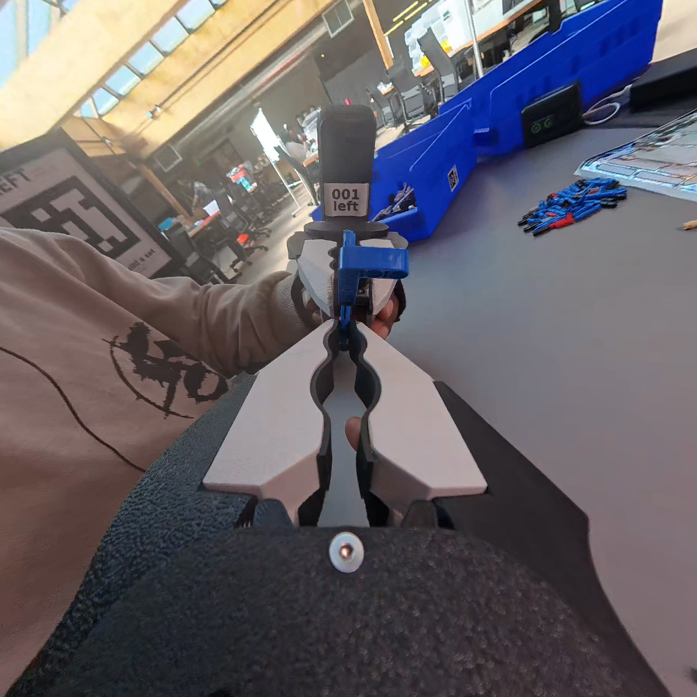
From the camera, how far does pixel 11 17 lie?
351.6 centimetres

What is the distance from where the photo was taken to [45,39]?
348.5 cm

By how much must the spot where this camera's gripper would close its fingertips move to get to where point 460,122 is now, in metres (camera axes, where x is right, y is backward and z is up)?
(0.190, -0.342, 0.369)

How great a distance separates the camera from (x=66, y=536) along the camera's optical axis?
0.18 metres

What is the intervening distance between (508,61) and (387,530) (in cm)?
90.6

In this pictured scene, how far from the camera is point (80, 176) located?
59.8 cm

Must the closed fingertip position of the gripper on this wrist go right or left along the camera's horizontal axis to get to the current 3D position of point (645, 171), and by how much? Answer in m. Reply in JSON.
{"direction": "right", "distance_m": 0.297}

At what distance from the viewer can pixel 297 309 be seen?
324 millimetres

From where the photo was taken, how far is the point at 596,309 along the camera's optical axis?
8.67 inches

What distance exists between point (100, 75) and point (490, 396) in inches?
233.37

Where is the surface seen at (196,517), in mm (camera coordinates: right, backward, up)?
(-30, -58, -34)

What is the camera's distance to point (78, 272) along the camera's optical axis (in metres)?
0.32

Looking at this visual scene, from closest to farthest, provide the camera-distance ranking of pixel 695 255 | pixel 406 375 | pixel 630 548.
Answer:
pixel 406 375
pixel 630 548
pixel 695 255

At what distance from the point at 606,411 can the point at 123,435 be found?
34.0 centimetres

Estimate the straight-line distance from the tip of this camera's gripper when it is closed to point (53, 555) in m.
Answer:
0.22

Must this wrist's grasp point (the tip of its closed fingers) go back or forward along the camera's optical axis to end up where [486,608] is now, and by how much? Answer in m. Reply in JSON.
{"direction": "back", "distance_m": 0.109}

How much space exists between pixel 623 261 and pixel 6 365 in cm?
47.6

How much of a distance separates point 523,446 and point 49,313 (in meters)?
0.39

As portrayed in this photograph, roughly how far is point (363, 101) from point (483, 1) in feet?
11.35

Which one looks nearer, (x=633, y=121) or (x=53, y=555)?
(x=53, y=555)

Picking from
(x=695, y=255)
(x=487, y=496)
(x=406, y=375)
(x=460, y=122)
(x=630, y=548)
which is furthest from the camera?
(x=460, y=122)

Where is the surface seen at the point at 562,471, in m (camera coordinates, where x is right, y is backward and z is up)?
(0.118, -0.162, -0.068)

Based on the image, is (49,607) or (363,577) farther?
(49,607)

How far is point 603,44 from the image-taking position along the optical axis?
0.46 metres

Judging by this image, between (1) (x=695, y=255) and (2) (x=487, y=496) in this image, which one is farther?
(1) (x=695, y=255)

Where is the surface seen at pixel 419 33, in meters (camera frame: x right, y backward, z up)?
(1.013, -4.152, 4.476)

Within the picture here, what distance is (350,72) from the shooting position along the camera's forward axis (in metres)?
4.83
